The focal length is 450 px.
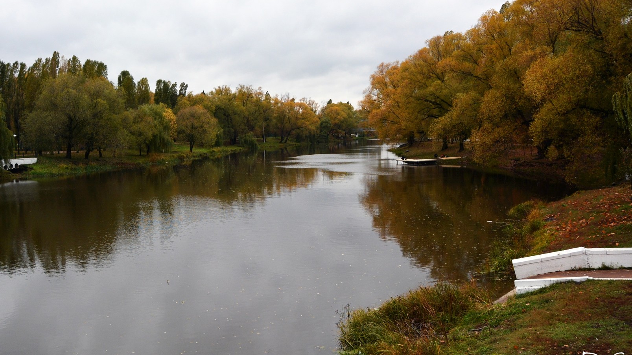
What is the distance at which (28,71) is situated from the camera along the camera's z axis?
53891mm

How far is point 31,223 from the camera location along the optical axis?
19.9 metres

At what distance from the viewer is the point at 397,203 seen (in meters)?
23.3

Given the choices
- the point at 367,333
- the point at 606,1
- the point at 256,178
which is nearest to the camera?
the point at 367,333

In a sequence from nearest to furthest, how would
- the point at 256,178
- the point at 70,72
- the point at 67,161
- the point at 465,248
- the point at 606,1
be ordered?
1. the point at 465,248
2. the point at 606,1
3. the point at 256,178
4. the point at 67,161
5. the point at 70,72

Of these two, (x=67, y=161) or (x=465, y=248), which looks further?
(x=67, y=161)

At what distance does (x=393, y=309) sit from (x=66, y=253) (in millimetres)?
11649

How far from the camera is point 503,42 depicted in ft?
113

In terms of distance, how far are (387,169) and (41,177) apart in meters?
31.5

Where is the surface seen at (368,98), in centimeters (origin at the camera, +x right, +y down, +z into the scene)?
(751, -1147, 6499)

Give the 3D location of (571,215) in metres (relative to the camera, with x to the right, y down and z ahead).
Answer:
(8.28, 1.21, 15.03)

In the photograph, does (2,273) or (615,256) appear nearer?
(615,256)

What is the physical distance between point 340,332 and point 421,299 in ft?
5.67

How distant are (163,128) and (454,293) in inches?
2138

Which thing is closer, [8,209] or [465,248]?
[465,248]

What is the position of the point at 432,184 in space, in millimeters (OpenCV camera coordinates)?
(7619, 464, 30013)

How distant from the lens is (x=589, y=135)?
2084cm

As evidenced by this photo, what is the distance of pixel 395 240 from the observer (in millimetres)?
15709

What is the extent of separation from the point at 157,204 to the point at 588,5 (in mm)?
23110

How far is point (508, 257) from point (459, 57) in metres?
31.8

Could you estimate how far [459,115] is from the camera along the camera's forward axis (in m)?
36.7

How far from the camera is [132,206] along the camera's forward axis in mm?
23893

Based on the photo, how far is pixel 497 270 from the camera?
11.8 m
